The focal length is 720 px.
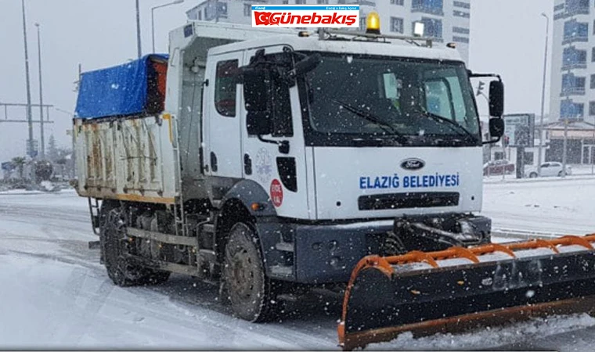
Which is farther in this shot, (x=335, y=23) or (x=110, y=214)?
(x=110, y=214)

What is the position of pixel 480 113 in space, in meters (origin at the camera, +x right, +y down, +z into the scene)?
(1.85, -0.63, 7.27)

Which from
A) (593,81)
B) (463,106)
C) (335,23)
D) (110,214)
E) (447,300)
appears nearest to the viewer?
(447,300)

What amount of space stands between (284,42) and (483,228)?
253 centimetres

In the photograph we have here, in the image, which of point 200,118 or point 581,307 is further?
point 200,118

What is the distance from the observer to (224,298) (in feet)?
24.6

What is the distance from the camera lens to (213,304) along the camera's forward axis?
8.15 meters

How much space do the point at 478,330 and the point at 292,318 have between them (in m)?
2.07

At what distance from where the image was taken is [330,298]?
8094mm

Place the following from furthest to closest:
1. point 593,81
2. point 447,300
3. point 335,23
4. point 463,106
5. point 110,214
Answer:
1. point 593,81
2. point 110,214
3. point 335,23
4. point 463,106
5. point 447,300

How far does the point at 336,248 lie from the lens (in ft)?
20.3

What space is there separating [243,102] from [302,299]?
7.82ft

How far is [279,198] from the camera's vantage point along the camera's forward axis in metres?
6.52

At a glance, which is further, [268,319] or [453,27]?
[453,27]

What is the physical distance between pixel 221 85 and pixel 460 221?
2.73 metres

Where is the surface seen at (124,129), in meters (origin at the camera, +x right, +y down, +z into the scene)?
(-2.25, -0.60, 9.34)

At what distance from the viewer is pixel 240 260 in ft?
23.0

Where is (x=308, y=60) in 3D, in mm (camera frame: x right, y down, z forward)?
(96, -980, 6113)

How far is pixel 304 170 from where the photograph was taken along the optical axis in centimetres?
623

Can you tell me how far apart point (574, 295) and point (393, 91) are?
243cm

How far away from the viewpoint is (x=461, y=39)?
7138 centimetres

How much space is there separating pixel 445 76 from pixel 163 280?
202 inches

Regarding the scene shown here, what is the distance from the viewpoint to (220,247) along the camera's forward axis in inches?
293
